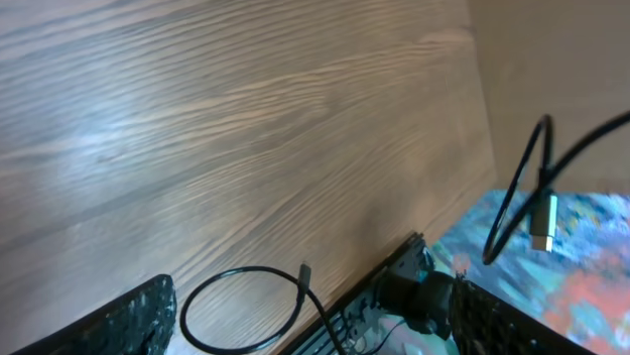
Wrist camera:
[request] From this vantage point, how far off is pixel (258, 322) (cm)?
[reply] 45.2 centimetres, roughly.
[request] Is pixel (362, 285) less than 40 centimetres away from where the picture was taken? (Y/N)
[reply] N
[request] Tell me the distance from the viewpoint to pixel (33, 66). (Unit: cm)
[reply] I'd say 29.9 centimetres.
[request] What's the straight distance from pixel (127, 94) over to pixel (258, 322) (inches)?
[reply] They're about 13.0 inches apart.
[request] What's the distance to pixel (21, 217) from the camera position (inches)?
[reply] It's about 11.7 inches away.
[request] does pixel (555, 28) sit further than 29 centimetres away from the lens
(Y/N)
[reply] Y
